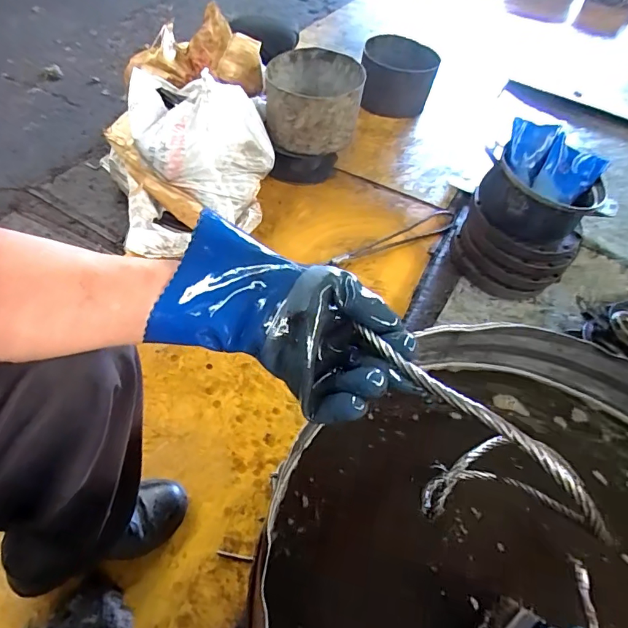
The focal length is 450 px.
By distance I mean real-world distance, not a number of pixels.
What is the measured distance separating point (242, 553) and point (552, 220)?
2.924ft

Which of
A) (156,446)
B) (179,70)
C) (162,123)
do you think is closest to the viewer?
(156,446)

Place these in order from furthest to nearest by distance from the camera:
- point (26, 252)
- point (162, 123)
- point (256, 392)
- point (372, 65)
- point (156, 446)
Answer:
point (372, 65) → point (162, 123) → point (256, 392) → point (156, 446) → point (26, 252)

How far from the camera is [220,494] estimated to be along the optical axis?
32.49 inches

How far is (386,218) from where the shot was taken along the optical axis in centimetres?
134.6

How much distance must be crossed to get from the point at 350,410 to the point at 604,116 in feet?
6.296

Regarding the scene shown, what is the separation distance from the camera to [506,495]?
55.2cm

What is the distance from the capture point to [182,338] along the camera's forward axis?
1.184 ft

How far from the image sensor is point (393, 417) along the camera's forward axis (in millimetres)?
590

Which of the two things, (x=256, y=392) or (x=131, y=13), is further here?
(x=131, y=13)

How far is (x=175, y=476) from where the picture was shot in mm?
827

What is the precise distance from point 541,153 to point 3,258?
108.8cm

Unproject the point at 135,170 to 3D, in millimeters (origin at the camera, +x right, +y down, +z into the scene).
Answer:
(-468, -373, 1112)

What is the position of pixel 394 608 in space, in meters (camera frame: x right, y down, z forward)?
(0.073, 0.283, 0.469)

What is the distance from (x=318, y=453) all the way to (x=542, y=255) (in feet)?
2.580

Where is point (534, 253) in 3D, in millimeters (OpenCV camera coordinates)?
(485, -141, 1075)

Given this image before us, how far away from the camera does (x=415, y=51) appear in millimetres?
1576

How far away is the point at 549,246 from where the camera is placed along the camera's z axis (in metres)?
1.052

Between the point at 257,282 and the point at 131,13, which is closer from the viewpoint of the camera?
the point at 257,282

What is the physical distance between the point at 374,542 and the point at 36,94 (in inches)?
66.88

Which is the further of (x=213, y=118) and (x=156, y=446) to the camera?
(x=213, y=118)

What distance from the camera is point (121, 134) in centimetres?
109.5

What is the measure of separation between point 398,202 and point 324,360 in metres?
1.123
